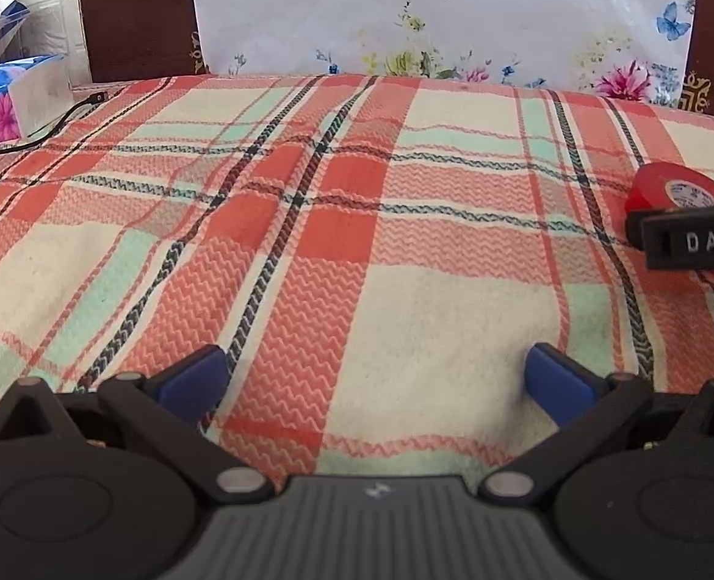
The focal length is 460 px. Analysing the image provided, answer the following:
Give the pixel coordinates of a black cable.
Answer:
(54,131)

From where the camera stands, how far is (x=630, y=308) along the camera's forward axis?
15.4 cm

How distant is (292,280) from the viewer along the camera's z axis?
17.4cm

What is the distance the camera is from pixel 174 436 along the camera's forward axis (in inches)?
2.85

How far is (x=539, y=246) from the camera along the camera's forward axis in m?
0.18

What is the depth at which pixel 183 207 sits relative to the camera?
0.691ft

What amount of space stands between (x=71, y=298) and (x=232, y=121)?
0.17 metres

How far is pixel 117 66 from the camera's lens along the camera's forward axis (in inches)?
16.10

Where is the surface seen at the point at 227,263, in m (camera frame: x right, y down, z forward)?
(-0.053, -0.010, 0.181)

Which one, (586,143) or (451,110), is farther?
(451,110)

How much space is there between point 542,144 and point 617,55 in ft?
0.57

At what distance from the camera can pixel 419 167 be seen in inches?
9.02

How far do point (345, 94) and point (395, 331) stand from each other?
0.22 metres

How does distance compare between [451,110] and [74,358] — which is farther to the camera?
[451,110]

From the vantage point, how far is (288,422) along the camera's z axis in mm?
131

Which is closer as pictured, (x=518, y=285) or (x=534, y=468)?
(x=534, y=468)

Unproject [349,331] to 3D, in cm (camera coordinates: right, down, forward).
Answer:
(-0.2, 1.4, 15.5)

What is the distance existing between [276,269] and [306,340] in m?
0.04
